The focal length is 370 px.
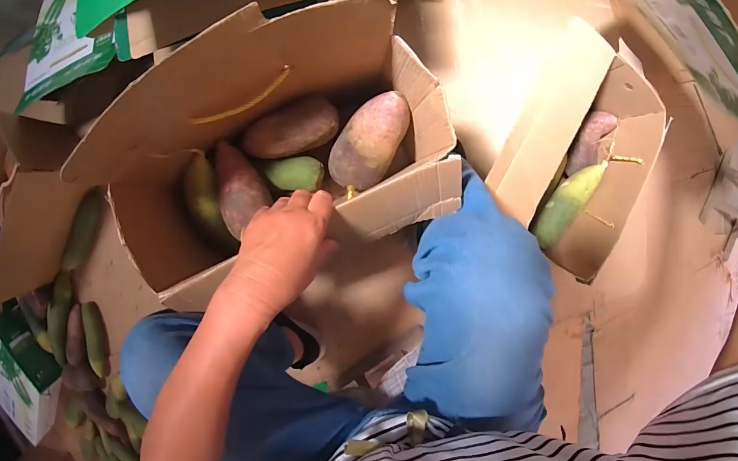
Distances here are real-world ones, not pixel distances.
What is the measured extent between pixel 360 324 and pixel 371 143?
0.412 metres

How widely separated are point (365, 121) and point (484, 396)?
344 millimetres

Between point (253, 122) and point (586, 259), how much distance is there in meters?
0.537

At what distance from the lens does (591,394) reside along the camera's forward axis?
0.808m

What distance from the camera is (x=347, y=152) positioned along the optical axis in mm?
481

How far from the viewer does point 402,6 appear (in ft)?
2.254

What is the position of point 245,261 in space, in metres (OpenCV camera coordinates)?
(-0.104, 0.025, 0.292)

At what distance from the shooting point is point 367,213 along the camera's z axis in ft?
1.231

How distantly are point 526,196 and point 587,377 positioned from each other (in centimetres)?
67.1

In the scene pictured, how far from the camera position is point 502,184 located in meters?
0.448

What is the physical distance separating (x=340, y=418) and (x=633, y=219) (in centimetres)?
80.7

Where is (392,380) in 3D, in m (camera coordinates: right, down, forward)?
(0.034, 0.256, 0.589)

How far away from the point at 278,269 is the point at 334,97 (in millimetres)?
284

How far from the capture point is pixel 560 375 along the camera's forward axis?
2.593ft

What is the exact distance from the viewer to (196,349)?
260mm

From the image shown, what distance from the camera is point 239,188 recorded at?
460 mm

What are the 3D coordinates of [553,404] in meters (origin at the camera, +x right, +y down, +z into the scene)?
(0.473, 0.470, 0.802)

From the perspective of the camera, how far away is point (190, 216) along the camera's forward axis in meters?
0.498
